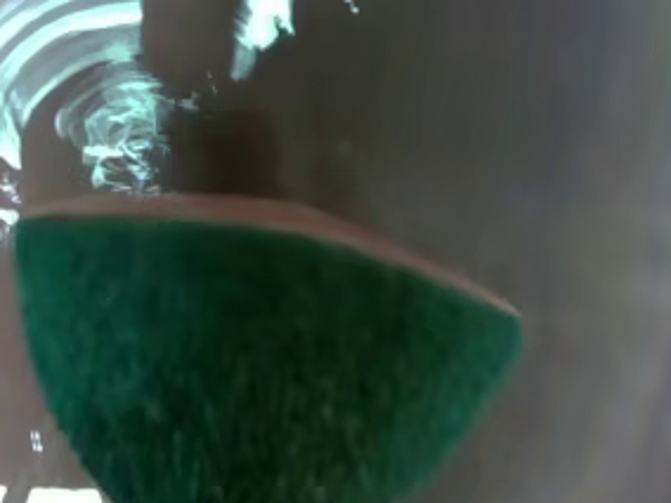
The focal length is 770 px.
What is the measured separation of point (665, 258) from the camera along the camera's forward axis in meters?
0.156

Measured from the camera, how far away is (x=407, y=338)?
8.3cm

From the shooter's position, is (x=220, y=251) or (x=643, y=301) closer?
(x=220, y=251)

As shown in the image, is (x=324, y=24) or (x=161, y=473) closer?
(x=161, y=473)

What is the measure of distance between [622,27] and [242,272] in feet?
0.314

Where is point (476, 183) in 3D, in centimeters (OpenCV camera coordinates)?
(2.5, -1.2, 14.8)

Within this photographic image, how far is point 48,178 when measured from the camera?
136mm

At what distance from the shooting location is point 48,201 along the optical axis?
137 millimetres

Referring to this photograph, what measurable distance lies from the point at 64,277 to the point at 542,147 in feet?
0.316

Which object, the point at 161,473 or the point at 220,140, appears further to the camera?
the point at 220,140

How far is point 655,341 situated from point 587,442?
25 mm

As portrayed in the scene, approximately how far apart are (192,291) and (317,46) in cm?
7.2

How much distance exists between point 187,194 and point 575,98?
0.234ft

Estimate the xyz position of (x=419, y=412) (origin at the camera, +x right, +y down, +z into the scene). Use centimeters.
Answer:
(0.9, 1.7, 8.2)

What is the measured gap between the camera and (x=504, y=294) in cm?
15.4

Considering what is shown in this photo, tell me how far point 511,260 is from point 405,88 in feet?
0.127

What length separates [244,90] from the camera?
5.42 inches

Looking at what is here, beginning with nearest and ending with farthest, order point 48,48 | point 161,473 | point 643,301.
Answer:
point 161,473 < point 48,48 < point 643,301

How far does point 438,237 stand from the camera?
0.149 metres

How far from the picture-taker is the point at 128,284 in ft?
0.260

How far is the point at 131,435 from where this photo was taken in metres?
0.076

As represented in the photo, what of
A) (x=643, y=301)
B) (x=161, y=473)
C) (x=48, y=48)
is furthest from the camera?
(x=643, y=301)

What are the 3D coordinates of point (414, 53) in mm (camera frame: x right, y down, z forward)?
(13, -34, 140)
